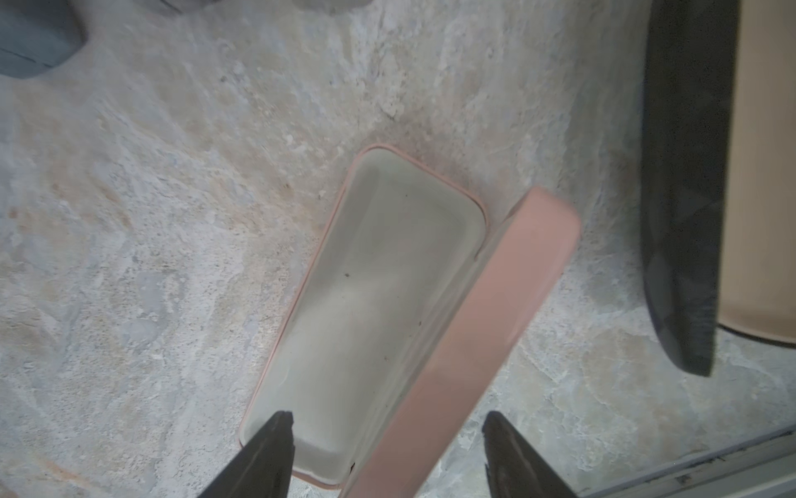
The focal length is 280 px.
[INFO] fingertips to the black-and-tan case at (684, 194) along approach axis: 3 cm
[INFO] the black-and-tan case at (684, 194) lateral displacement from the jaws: right: 9 cm
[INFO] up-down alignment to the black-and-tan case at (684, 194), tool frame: up: 7 cm
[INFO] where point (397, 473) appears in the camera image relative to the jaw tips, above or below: below
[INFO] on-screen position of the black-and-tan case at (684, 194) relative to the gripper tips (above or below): above
